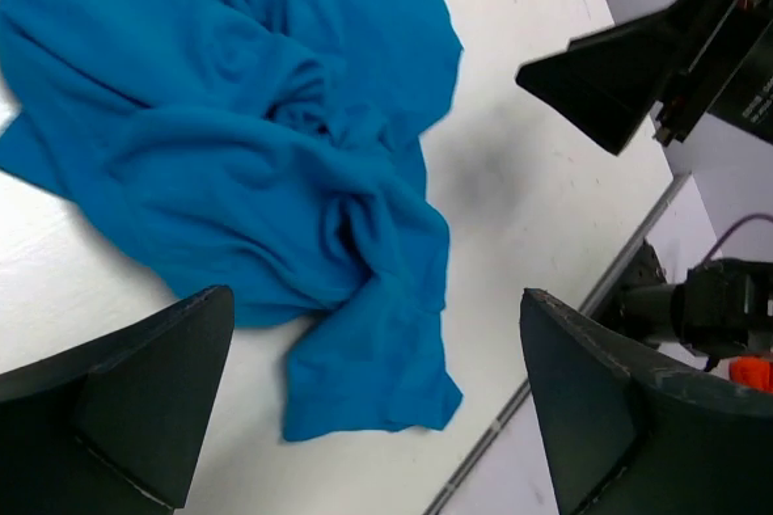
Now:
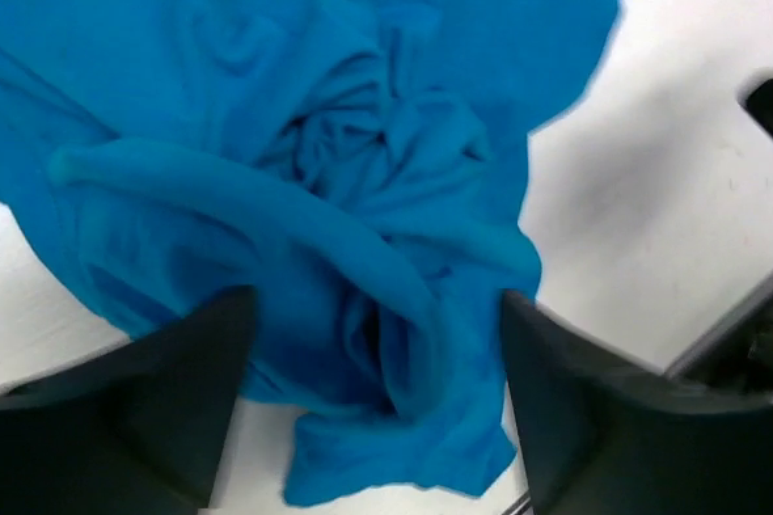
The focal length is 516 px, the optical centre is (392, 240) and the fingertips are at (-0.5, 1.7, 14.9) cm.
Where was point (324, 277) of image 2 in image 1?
[309, 191]
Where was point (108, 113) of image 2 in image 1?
[153, 94]
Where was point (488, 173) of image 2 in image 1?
[395, 161]
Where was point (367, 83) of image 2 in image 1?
[316, 78]
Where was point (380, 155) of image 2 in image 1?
[326, 138]
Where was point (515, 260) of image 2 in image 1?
[431, 218]
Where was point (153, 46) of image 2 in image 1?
[180, 61]
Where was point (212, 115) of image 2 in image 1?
[221, 100]
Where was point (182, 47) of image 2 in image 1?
[199, 62]
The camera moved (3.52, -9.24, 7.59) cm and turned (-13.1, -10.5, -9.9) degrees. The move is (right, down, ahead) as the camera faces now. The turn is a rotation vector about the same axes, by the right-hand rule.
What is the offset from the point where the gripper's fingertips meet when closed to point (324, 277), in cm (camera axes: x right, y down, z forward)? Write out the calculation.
Same point in image 1: (309, 191)
Lens distortion: small
Without the rotation = (309, 191) rotated by (13.1, 10.5, 9.9) degrees = (423, 63)
Parallax in y = 63 - 277 = -214 px
Pixels from centre = 63 - 240 = -177 px
Depth = (focal length * move down - pixels from centre * move ahead) / parallax = (516 * (-9.24) - (-177) * 7.59) / (-214) = (-4767.84 - (-1343.43)) / (-214) = -3424.41 / (-214) = 16.0 cm
Right of the camera = (x - centre x) * depth / focal length = (324 - 392) * 16.0 / 516 = -2.1 cm
Down from the camera = (y - centre y) * depth / focal length = (277 - 240) * 16.0 / 516 = 1.1 cm
Offset = (right, down, depth) - fingertips = (-2.1, 1.1, 16.0) - (-0.5, 1.7, 14.9) = (-1.6, -0.6, 1.1) cm
Would closing now pinch that exact spot? maybe
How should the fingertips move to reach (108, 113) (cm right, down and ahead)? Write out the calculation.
Same point in image 1: (153, 94)
Lens distortion: small
Without the rotation = (153, 94) rotated by (13.1, 10.5, 9.9) degrees = (281, -64)
Parallax in y = -64 - 113 = -177 px
Pixels from centre = -64 - 240 = -304 px
Depth = (focal length * move down - pixels from centre * move ahead) / parallax = (516 * (-9.24) - (-304) * 7.59) / (-177) = (-4767.84 - (-2307.36)) / (-177) = -2460.48 / (-177) = 13.9 cm
Right of the camera = (x - centre x) * depth / focal length = (108 - 392) * 13.9 / 516 = -7.7 cm
Down from the camera = (y - centre y) * depth / focal length = (113 - 240) * 13.9 / 516 = -3.4 cm
Offset = (right, down, depth) - fingertips = (-7.7, -3.4, 13.9) - (-0.5, 1.7, 14.9) = (-7.2, -5.1, -1.0) cm
Would closing now pinch that exact spot? no
